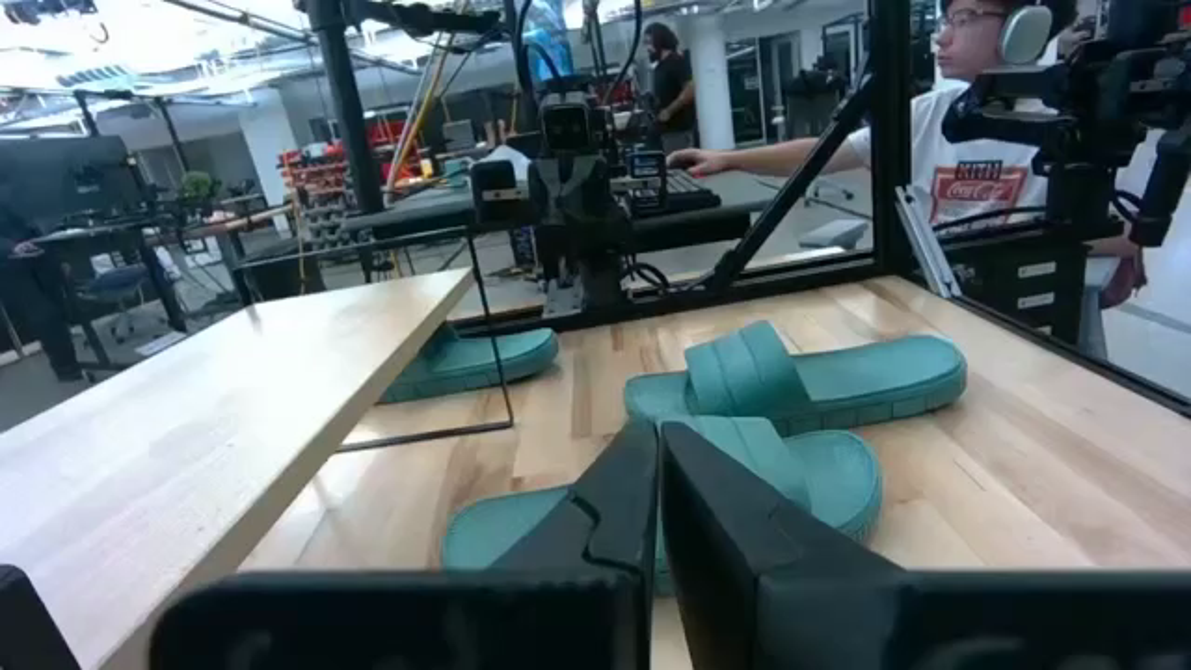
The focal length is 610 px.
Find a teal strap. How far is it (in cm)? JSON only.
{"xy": [741, 371], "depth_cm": 49.2}
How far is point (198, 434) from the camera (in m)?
0.289
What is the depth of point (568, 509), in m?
0.071
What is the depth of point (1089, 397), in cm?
49.4
